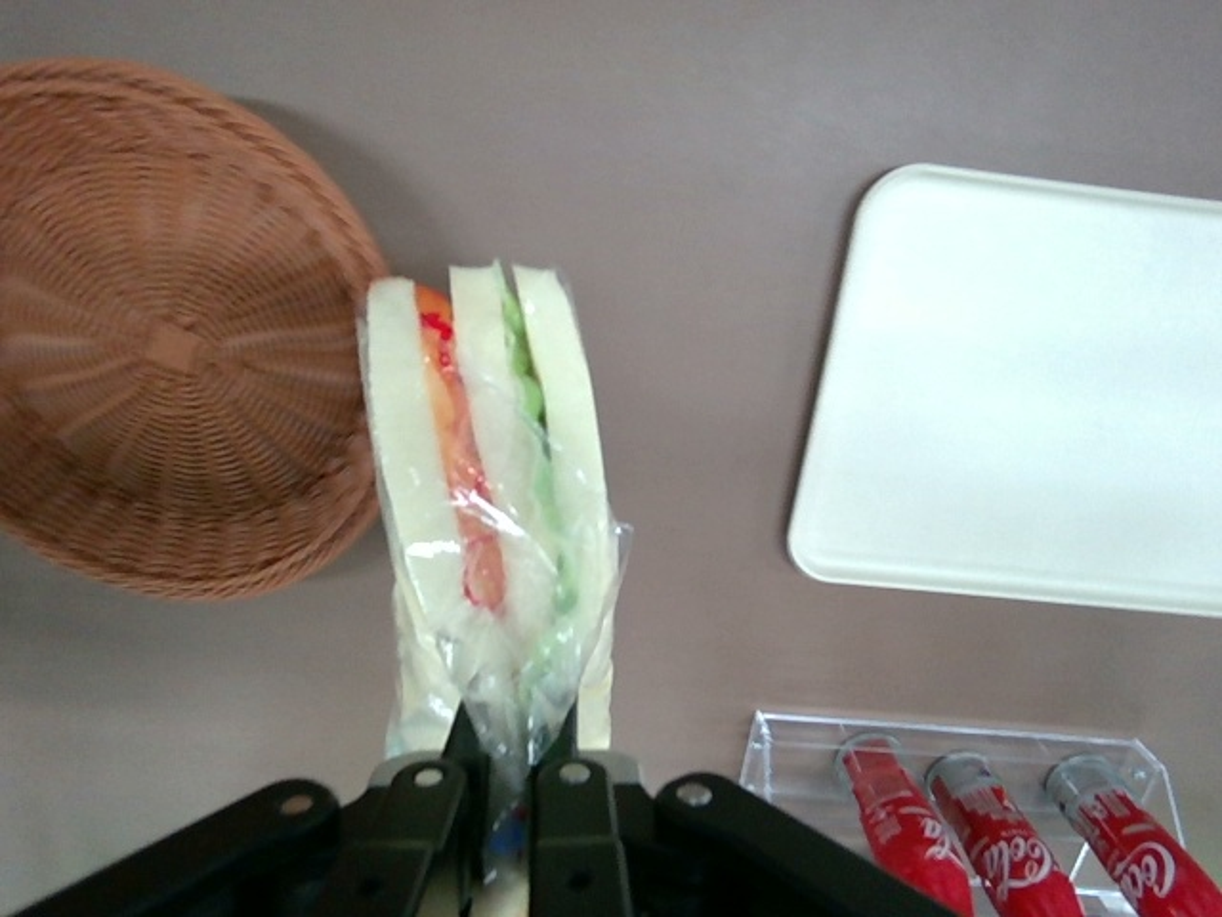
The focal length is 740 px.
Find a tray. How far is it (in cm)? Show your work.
Pixel: (1032, 390)
Edges: (1002, 596), (1040, 180)
Span in pixels = √((1040 − 1002)² + (596 − 180)²) = 418 px
Physical span ≈ 27.2 cm
Depth = focal length × physical span / span in pixels = 740 × 27.2 / 418 = 48.2 cm
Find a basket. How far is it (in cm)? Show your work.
Pixel: (163, 335)
Edges: (193, 83), (193, 597)
Span in pixels = 597 − 83 = 514 px
Physical span ≈ 28.4 cm
Depth = focal length × physical span / span in pixels = 740 × 28.4 / 514 = 40.9 cm
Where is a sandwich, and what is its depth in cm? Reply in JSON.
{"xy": [495, 516], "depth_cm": 13.4}
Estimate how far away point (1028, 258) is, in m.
0.437
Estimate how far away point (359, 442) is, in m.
0.445
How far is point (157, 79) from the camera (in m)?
0.347
